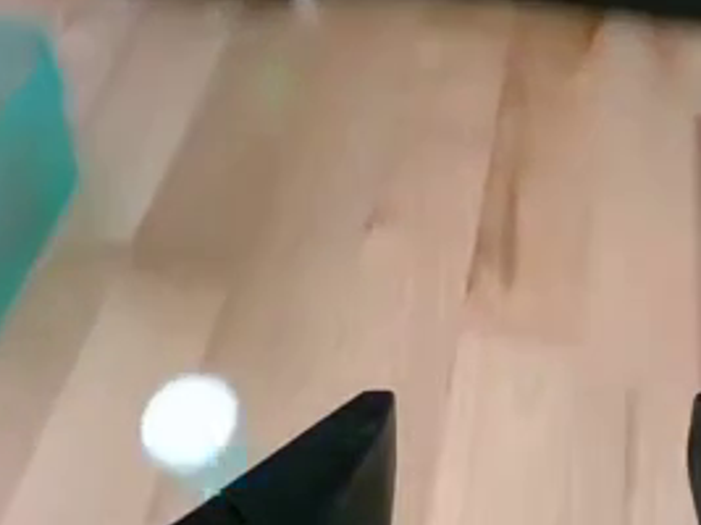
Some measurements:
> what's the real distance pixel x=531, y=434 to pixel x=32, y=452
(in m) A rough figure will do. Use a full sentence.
A straight line from pixel x=531, y=434 to pixel x=32, y=452 would be 0.18 m long.
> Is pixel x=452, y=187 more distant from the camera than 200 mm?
yes
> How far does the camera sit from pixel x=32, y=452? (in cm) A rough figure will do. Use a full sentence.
From where the picture was taken, pixel x=32, y=452 is about 32 cm away.
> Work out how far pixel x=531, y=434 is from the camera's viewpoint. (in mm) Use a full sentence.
The estimated depth of pixel x=531, y=434 from the camera is 304 mm.
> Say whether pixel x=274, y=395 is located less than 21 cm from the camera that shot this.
no
